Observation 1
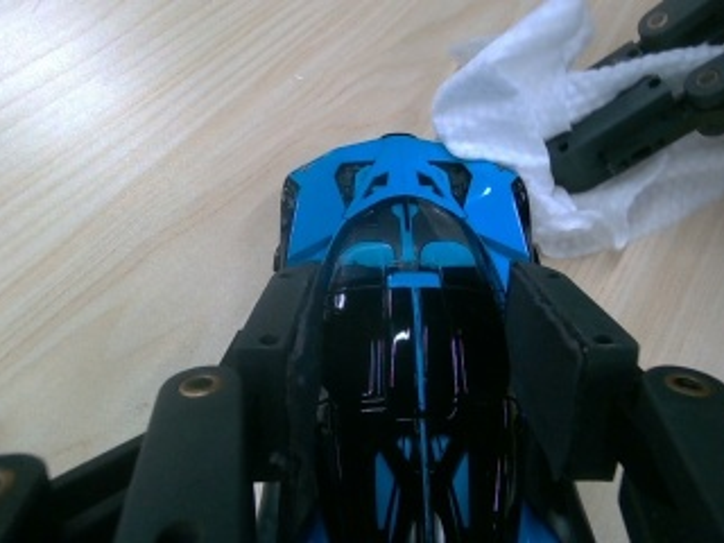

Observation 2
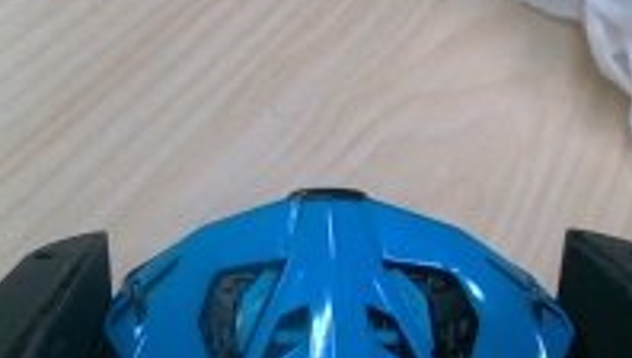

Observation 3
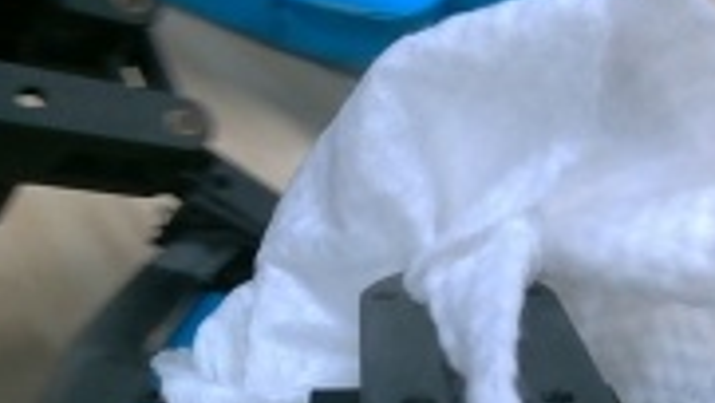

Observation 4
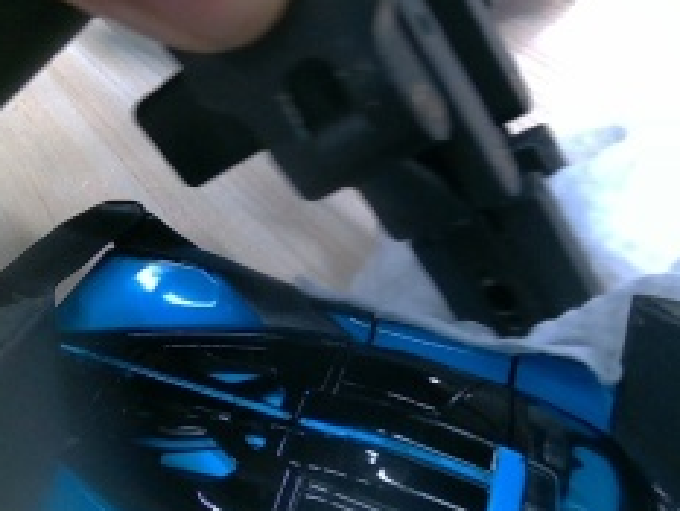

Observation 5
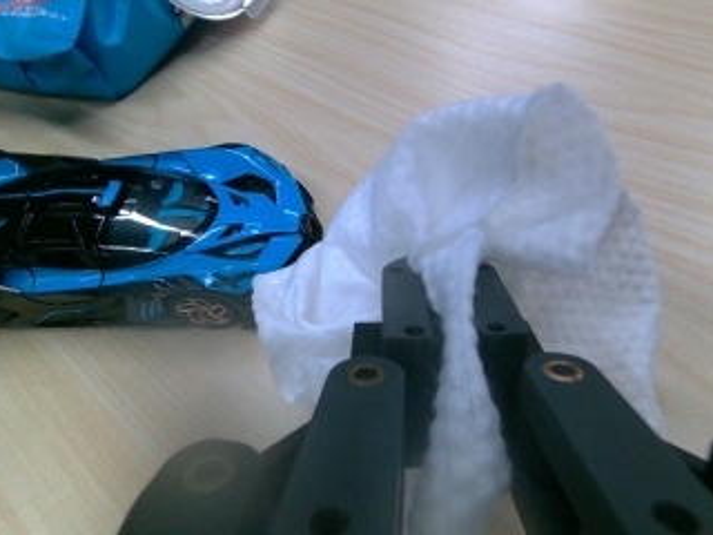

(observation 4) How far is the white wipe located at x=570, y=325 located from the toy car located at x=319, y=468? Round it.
5 centimetres
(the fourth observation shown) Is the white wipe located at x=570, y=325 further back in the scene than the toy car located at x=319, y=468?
Yes
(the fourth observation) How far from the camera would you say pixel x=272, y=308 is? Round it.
11 centimetres
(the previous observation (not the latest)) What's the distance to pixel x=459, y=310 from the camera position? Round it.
11 centimetres
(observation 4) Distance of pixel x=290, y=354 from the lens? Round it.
10 centimetres
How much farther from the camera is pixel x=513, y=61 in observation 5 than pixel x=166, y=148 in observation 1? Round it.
6 centimetres
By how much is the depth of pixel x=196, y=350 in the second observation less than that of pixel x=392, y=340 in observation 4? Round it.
3 centimetres
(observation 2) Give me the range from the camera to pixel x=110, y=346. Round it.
8 centimetres
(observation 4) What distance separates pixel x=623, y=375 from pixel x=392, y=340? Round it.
3 centimetres
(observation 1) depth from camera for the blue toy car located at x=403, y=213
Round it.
12 centimetres
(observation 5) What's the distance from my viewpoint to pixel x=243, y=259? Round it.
16 centimetres
